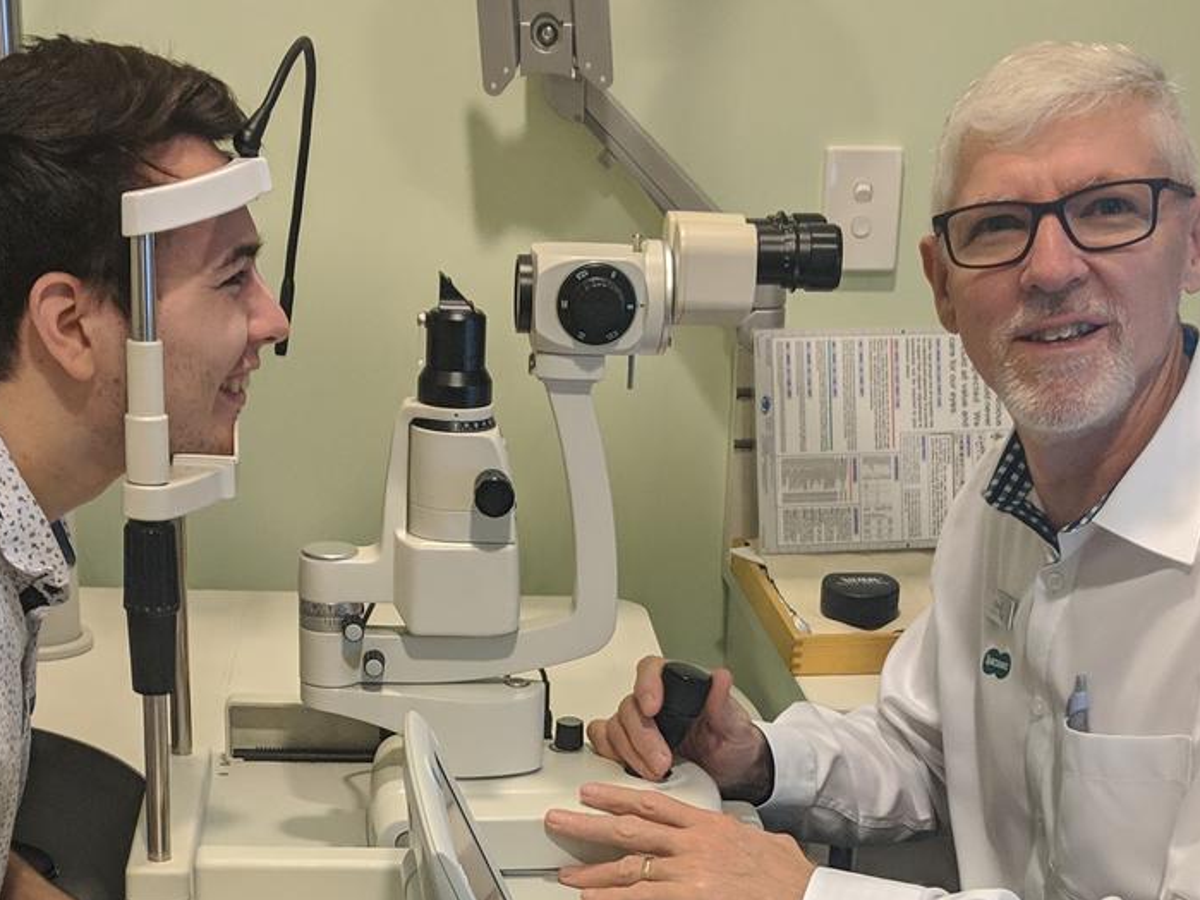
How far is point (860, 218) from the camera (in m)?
2.12
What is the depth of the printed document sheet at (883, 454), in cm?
211.7
